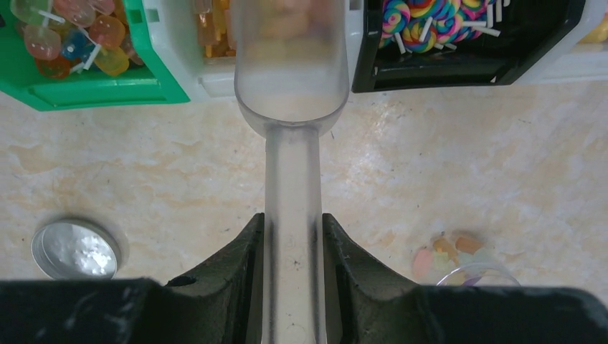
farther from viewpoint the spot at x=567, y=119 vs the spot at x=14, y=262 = the spot at x=14, y=262
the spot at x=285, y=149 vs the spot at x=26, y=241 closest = the spot at x=285, y=149
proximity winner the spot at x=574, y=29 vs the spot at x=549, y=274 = the spot at x=574, y=29
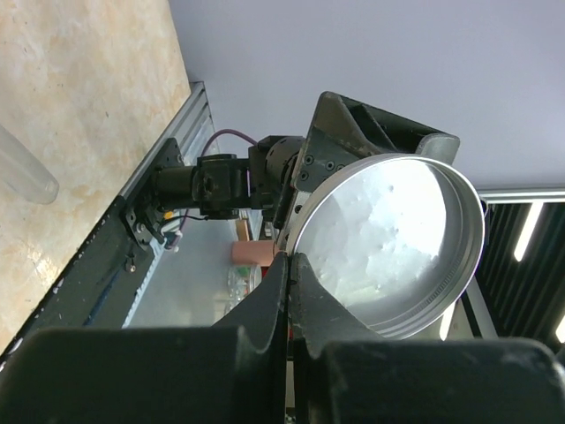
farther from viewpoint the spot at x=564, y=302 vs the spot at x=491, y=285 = the spot at x=491, y=285
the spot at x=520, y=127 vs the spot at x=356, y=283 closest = the spot at x=356, y=283
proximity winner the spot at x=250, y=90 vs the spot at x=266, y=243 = the spot at x=250, y=90
